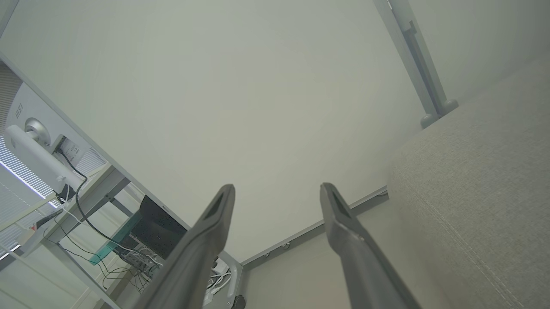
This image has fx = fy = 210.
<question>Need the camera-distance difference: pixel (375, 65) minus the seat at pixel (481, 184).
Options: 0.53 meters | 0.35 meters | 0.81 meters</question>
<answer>0.35 meters</answer>
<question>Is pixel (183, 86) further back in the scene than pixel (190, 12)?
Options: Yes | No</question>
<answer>Yes</answer>
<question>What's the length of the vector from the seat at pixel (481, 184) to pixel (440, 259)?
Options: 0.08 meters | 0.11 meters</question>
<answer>0.11 meters</answer>
